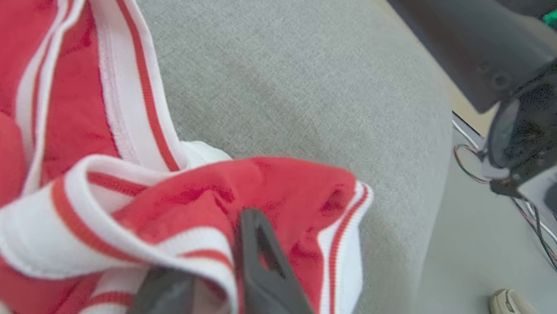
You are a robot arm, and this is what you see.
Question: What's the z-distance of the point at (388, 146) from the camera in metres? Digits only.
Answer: 0.317

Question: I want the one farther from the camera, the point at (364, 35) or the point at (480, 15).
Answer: point at (364, 35)

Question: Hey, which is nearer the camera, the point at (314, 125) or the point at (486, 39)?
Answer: point at (486, 39)

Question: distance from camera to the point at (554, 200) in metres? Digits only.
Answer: 0.118

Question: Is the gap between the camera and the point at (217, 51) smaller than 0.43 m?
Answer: Yep

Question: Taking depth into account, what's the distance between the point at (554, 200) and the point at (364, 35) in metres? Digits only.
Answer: 0.305

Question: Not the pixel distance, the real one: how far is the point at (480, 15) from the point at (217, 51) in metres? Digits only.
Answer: 0.182

